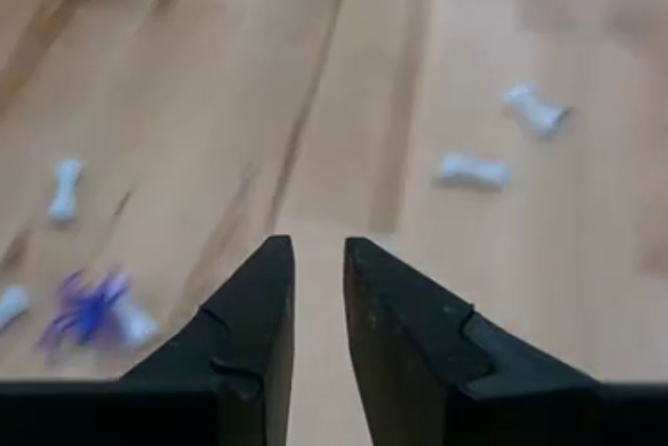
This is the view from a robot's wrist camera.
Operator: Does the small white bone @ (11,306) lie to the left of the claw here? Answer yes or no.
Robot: Yes.
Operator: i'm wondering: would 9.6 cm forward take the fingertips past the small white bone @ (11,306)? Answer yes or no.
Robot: Yes.
